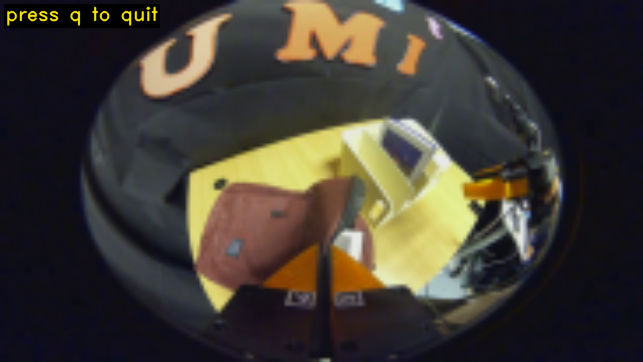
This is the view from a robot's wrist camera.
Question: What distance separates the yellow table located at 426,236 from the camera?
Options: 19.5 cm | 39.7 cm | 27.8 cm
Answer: 39.7 cm

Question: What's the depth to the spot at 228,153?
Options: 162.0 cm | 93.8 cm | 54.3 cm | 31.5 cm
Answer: 54.3 cm

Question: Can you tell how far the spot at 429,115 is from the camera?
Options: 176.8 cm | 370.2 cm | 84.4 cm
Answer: 84.4 cm

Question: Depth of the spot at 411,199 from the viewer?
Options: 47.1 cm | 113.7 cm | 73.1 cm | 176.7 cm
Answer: 47.1 cm

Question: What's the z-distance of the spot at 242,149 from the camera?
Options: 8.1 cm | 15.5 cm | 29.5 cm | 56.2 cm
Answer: 56.2 cm

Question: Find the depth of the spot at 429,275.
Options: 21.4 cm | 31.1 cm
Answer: 31.1 cm

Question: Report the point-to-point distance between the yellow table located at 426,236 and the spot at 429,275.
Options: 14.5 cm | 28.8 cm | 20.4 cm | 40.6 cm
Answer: 14.5 cm

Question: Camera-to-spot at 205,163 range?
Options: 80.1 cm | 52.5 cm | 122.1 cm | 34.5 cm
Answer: 52.5 cm

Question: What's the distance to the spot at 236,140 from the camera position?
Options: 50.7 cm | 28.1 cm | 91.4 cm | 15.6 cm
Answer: 50.7 cm

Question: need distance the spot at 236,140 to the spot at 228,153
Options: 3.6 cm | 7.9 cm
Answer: 7.9 cm

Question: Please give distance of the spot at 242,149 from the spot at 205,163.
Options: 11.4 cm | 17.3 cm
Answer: 17.3 cm

